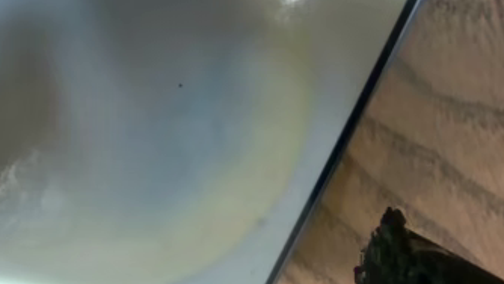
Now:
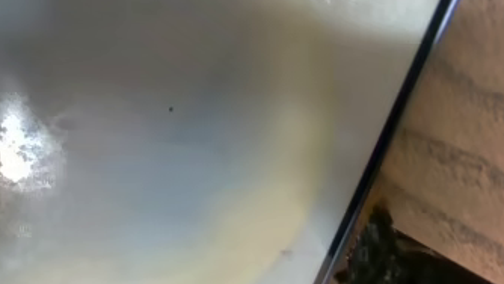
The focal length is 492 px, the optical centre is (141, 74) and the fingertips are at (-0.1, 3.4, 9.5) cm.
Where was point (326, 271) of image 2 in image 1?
[294, 239]
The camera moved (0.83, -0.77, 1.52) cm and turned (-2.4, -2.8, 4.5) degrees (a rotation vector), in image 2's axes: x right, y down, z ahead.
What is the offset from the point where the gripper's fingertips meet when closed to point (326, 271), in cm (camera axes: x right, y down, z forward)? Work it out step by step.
Match in image 1: (294, 239)
Lens distortion: small
Without the rotation = (294, 239) rotated by (2.4, 2.8, -4.5) degrees = (330, 206)
Disparity in y = 206 - 271 = -65 px
Pixels from centre = 206 - 74 = 132 px
Depth = (focal length * move down - pixels from centre * move ahead) / disparity = (492 * (-0.77) - 132 * 1.52) / (-65) = (-378.84 - 200.64) / (-65) = -579.48 / (-65) = 8.9 cm
Right of the camera = (x - centre x) * depth / focal length = (326 - 141) * 8.9 / 492 = 3.3 cm
Down from the camera = (y - centre y) * depth / focal length = (271 - 74) * 8.9 / 492 = 3.6 cm
From the fingertips = (right, down, depth) - fingertips = (3.3, 3.6, 8.9) - (-0.1, 3.4, 9.5) = (3.4, 0.2, -0.6) cm
Between the fingers? maybe
